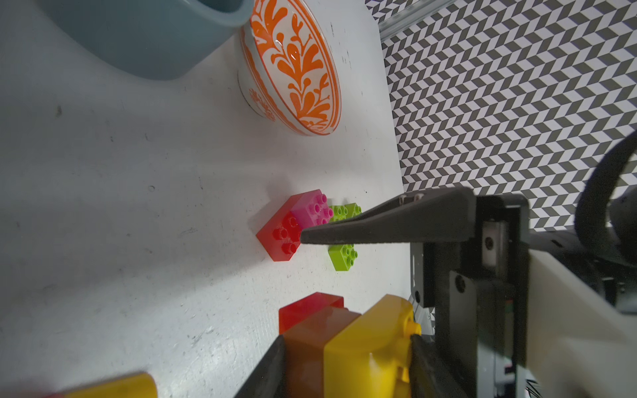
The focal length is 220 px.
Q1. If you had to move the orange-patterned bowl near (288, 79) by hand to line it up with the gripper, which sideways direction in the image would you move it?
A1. right

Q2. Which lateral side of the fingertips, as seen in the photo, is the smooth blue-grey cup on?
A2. left

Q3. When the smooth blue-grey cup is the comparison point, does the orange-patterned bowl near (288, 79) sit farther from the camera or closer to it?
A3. farther

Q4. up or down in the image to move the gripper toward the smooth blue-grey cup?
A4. up

